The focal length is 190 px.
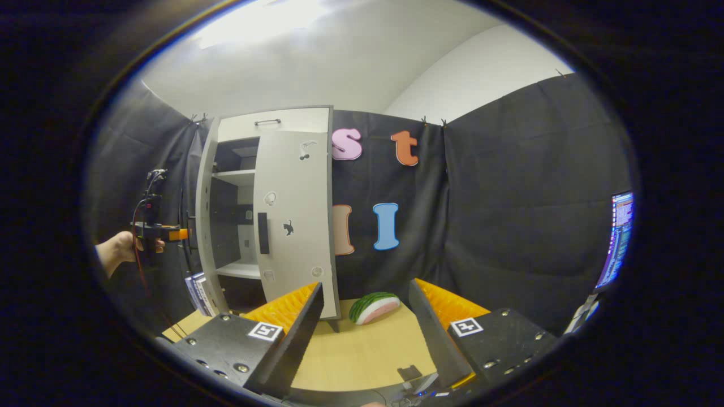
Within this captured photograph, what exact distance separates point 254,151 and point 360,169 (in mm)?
607

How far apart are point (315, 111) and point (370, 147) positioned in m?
0.48

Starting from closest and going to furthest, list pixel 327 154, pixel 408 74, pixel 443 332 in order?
pixel 443 332 → pixel 327 154 → pixel 408 74

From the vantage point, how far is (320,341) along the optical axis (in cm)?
55.0

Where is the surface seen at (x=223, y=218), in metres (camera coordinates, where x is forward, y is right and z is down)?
(0.650, -0.636, 0.057)

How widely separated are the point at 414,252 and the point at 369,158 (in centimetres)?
72.3

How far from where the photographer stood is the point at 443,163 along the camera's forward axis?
1.16 metres

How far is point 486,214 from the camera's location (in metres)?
0.85

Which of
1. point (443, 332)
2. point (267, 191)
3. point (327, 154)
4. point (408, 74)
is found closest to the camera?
point (443, 332)

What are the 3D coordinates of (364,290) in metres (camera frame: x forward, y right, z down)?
(1.020, 0.012, 0.588)

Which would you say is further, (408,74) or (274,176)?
(408,74)

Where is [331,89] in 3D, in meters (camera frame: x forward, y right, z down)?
(2.041, -0.442, -1.922)

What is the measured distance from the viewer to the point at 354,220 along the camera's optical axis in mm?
1022

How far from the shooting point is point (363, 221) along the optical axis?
3.389ft

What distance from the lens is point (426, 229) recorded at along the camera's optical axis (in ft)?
3.61

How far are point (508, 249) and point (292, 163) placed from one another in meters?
1.08

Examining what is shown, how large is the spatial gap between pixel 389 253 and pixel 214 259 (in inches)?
36.90

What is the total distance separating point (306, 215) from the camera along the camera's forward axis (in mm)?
583

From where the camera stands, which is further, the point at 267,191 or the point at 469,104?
the point at 469,104

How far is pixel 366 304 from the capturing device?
0.74 m

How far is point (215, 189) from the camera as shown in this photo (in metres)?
0.57

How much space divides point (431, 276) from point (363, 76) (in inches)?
105.07
